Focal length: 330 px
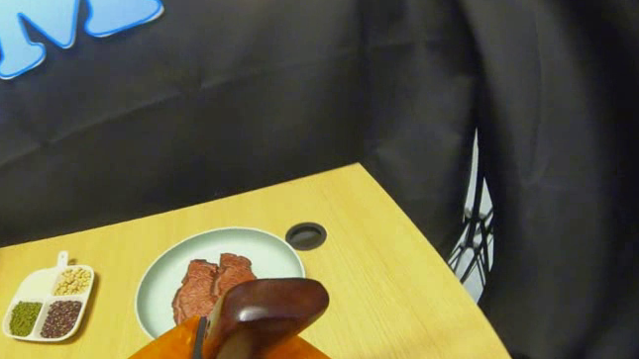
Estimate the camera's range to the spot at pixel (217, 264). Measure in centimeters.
36.2 cm.
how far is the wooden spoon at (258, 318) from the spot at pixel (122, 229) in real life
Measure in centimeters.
48.7 cm.
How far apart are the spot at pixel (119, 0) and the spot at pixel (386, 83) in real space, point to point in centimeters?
51.9 cm.
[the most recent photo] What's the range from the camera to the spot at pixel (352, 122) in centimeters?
62.8 cm.
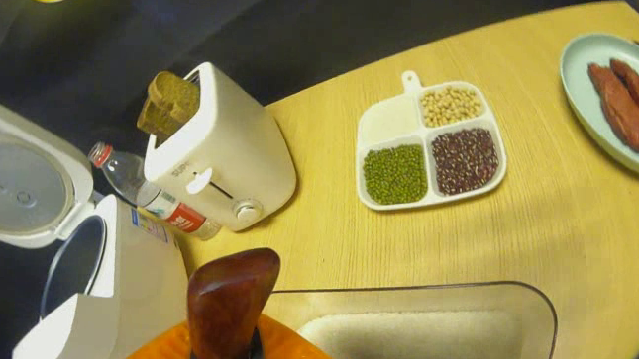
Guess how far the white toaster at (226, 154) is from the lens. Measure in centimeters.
29.9 cm.
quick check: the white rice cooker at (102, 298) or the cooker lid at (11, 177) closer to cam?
The white rice cooker.
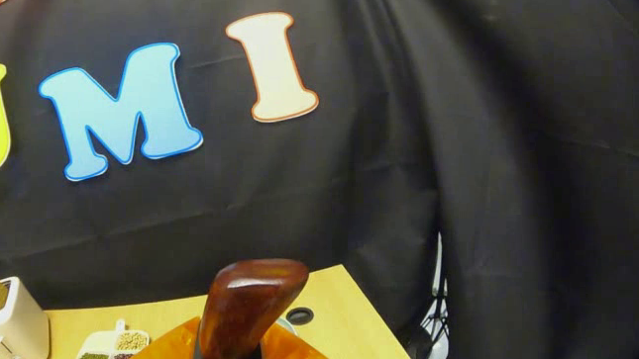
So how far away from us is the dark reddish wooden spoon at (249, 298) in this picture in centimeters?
8.0 cm.
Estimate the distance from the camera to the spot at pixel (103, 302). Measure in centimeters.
64.3 cm.
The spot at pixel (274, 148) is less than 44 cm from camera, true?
No.
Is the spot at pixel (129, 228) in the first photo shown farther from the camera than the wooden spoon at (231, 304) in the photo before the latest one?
Yes.
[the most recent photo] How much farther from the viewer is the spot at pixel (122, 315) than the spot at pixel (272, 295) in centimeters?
47.5 cm.
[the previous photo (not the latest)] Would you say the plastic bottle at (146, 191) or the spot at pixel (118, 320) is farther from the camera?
The plastic bottle at (146, 191).
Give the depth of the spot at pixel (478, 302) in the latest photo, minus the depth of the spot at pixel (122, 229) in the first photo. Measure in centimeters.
19.0 cm.
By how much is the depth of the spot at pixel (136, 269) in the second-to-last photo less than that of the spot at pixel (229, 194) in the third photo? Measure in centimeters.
45.5 cm.
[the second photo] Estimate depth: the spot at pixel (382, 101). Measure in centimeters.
40.9 cm.
